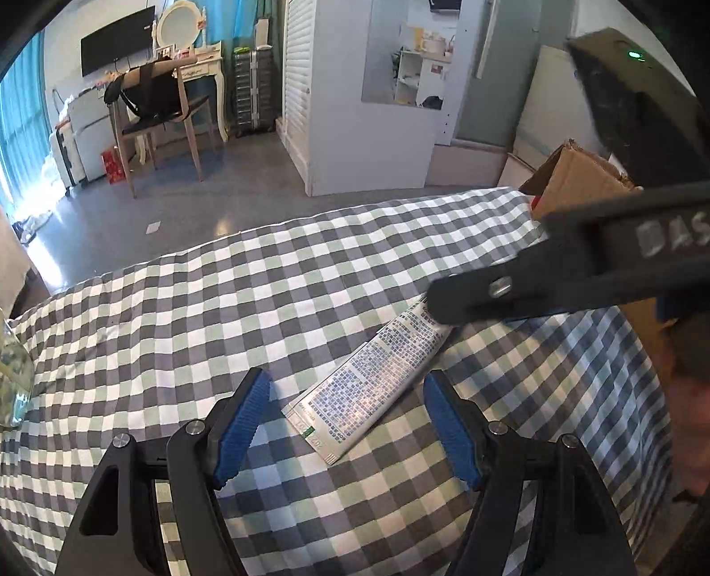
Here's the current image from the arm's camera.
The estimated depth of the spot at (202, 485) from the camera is 4.7 centimetres.
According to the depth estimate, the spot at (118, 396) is 9.3 centimetres from the camera.
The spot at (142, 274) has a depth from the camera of 14.0 centimetres.
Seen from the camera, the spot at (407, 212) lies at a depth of 19.9 centimetres.
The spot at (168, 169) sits 137.8 centimetres from the camera.
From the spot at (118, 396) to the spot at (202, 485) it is 9.5 centimetres.
